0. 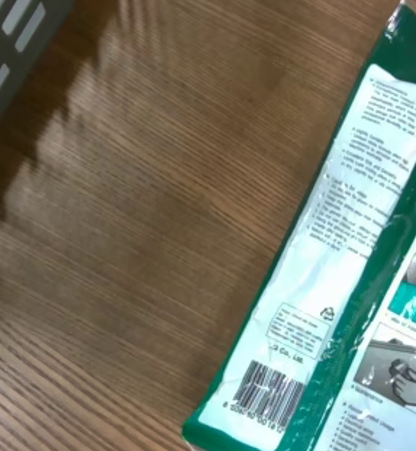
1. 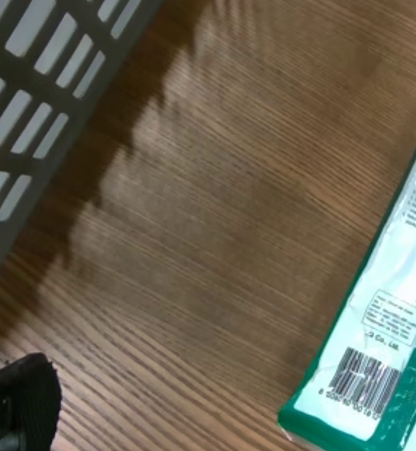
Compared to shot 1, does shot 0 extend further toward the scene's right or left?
right
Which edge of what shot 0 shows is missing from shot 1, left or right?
right
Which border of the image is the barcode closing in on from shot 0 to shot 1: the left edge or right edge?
right edge
